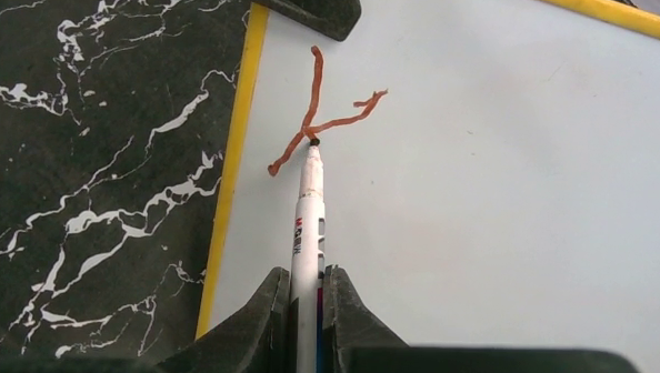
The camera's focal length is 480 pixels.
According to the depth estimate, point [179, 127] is 35.7 centimeters from the camera.
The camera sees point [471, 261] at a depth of 23.7 centimeters.
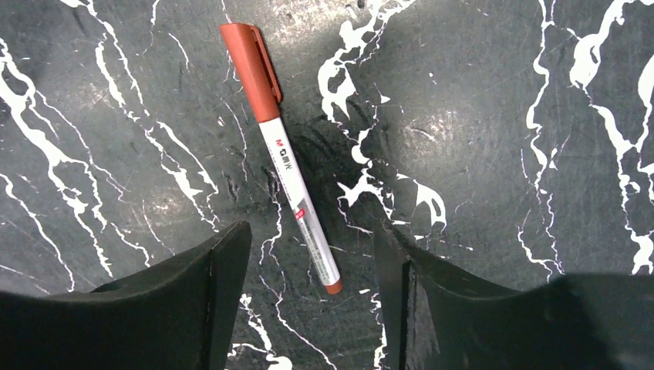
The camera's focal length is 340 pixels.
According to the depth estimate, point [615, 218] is 16.7 centimeters from the camera.
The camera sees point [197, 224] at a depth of 18.2 centimeters.
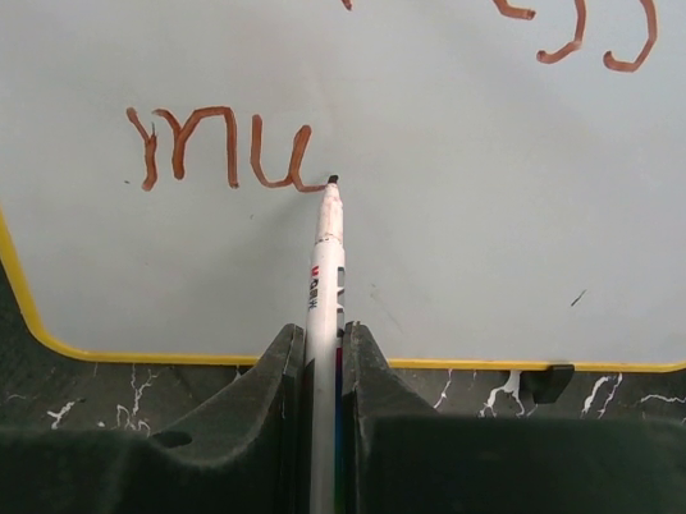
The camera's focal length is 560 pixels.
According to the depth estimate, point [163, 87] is 17.3 centimeters from the camera.
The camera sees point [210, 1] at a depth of 15.7 centimeters.
